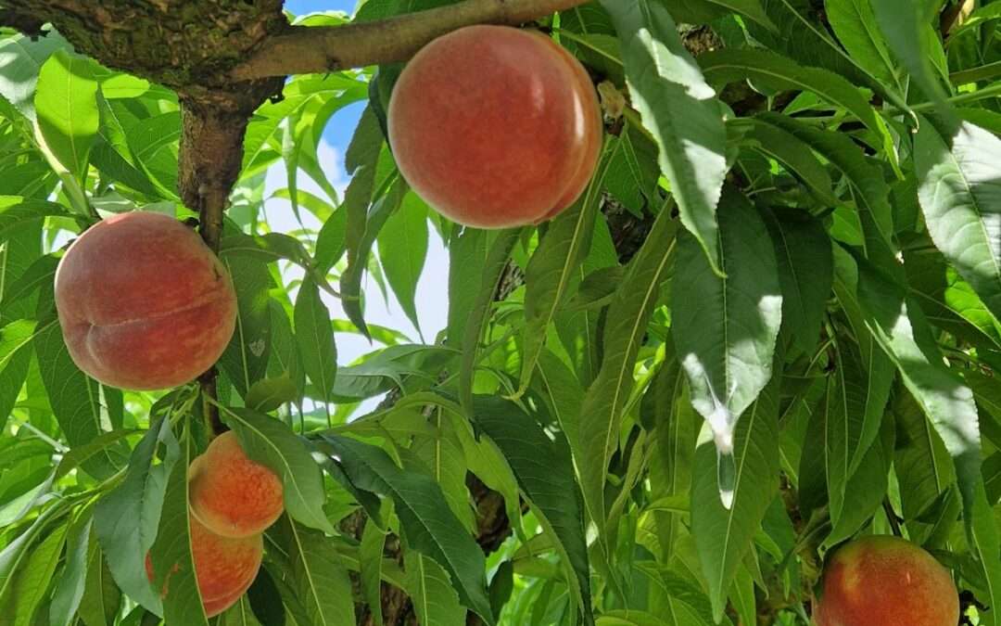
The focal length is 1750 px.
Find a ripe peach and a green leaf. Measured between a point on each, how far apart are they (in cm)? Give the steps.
Ripe peach: pixel (495, 126), depth ~ 59.7 cm
Green leaf: pixel (620, 364), depth ~ 68.4 cm
Offset in the image plane ~ 9.7 cm
Depth offset = 68.4 - 59.7 = 8.7 cm
Total distance = sqrt(offset in the image plane**2 + depth offset**2) = sqrt(9.7**2 + 8.7**2) = 13.0 cm
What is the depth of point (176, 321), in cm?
70.0
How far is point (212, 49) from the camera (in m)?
0.644
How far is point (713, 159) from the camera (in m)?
0.518
